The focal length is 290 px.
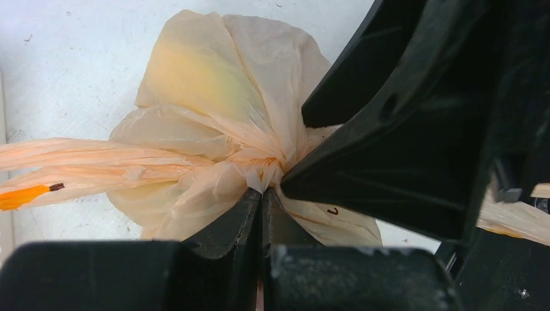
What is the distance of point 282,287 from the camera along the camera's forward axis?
1.19 inches

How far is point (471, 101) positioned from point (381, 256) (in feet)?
0.185

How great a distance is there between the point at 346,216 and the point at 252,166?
70 mm

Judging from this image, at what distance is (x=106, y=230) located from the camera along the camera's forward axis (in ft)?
0.925

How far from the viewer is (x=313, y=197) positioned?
13.2 centimetres

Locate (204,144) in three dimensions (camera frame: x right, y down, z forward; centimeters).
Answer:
(-3.6, -0.6, 14.4)

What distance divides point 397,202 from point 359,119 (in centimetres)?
3.8

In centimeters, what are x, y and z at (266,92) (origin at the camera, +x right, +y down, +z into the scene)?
(-0.5, -3.4, 15.4)

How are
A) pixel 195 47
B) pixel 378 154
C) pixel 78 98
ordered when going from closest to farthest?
pixel 378 154
pixel 195 47
pixel 78 98

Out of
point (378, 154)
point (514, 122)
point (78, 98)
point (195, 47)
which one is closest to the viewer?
point (514, 122)

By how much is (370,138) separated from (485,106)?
31mm

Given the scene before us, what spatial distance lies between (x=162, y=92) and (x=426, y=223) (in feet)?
0.503

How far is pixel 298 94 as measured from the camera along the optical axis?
0.163 metres

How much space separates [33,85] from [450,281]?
0.383 m

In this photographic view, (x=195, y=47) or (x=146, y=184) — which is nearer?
(x=146, y=184)

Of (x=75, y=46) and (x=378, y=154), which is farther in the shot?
(x=75, y=46)

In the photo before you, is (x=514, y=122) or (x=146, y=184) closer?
(x=514, y=122)

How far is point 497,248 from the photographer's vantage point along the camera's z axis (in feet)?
1.087

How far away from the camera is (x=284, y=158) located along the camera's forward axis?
14.4 centimetres

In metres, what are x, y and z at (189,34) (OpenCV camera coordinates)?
(-0.056, -0.079, 0.186)

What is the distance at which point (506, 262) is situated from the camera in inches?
12.97

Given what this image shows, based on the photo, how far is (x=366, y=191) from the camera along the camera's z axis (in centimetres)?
11.4

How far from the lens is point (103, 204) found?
28.5cm
